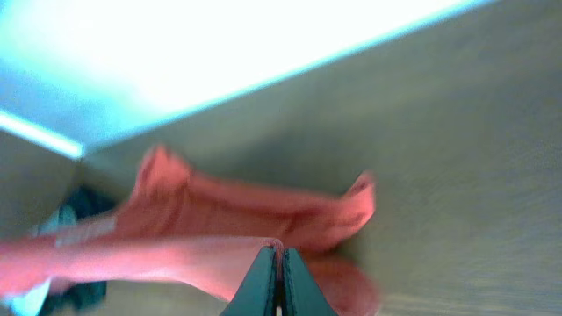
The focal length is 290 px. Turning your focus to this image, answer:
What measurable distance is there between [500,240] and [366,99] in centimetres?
24.5

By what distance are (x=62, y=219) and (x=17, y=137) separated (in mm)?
372

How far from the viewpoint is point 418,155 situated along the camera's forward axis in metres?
0.35

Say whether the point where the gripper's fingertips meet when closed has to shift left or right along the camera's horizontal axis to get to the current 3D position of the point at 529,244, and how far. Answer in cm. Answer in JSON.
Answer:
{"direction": "right", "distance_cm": 23.2}

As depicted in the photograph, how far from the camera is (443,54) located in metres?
0.39

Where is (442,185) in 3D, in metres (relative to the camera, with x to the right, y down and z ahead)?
(0.186, 0.033, 0.322)

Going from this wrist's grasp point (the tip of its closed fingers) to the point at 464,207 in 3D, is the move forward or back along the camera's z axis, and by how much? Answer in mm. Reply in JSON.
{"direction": "forward", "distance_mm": 207}

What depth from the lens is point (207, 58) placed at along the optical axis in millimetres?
559

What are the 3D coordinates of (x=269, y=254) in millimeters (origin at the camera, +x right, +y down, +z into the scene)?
(-3, 29, 85)

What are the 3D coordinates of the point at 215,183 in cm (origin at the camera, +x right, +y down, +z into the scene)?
(-11.8, 4.9, 53.4)

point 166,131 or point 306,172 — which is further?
point 166,131

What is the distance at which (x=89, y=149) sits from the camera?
3.225 ft

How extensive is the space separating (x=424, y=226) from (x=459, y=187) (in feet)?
0.19

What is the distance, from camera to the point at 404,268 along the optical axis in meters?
0.31

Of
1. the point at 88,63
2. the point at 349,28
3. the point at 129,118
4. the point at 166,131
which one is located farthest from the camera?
the point at 129,118

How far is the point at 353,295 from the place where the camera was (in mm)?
310

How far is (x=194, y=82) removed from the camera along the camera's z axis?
63.1 centimetres

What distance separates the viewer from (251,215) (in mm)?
453

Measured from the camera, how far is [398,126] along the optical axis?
0.38 m

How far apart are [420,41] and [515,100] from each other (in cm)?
16.0

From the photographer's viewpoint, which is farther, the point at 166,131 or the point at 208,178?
the point at 166,131

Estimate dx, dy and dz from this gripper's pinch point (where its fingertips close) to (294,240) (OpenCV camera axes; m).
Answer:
(0.022, 0.078, 0.292)

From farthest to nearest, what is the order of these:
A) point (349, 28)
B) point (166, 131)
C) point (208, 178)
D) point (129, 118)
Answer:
point (129, 118) → point (166, 131) → point (208, 178) → point (349, 28)

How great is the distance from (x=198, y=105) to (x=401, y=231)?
0.55m

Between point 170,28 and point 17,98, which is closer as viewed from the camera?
point 170,28

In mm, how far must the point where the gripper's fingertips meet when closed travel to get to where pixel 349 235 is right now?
283

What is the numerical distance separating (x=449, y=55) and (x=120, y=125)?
83.2cm
